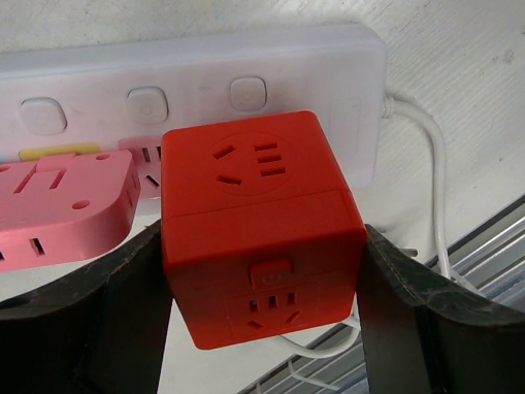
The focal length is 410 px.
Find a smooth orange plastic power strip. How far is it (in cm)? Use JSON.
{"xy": [264, 233], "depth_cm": 11.5}
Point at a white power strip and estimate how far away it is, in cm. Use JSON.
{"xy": [106, 95], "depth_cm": 16.2}
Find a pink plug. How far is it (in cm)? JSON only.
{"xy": [56, 208], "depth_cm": 13.5}
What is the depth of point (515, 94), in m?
0.226
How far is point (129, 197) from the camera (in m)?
0.152
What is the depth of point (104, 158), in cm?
16.9
